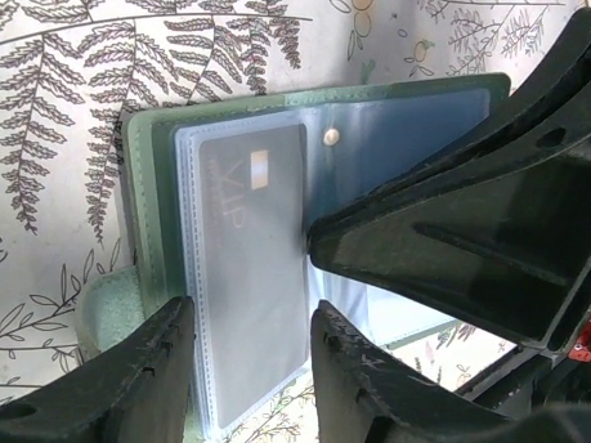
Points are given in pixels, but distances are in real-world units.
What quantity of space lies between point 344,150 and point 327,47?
0.115 ft

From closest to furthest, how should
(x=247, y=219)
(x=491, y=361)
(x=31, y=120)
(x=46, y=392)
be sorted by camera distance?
(x=46, y=392)
(x=31, y=120)
(x=247, y=219)
(x=491, y=361)

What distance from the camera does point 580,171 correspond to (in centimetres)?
16.2

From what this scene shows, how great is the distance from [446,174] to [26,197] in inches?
4.68

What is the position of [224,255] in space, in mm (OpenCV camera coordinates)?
(-21, 10, 161)

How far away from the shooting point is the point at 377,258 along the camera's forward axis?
177 millimetres

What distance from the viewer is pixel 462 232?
173 millimetres

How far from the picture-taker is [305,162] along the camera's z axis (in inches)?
7.16

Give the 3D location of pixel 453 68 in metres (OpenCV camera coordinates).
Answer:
(0.069, -0.067, 0.251)

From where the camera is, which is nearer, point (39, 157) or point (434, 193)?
point (39, 157)

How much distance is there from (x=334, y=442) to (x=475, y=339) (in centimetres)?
24.1

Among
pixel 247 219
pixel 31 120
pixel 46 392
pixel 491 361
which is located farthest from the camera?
pixel 491 361

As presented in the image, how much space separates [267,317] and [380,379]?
9.2cm

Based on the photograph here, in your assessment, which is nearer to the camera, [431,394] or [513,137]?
[431,394]

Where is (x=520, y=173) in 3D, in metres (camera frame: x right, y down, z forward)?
(0.064, -0.014, 0.164)

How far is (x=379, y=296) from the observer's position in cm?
22.4

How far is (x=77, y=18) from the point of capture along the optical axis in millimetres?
128

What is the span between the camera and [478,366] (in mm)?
329

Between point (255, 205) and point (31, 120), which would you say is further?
point (255, 205)

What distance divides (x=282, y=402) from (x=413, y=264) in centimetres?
7.4

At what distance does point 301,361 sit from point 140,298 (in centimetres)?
7.1

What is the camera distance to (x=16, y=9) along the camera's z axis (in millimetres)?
118

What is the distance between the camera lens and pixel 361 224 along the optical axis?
0.173 metres
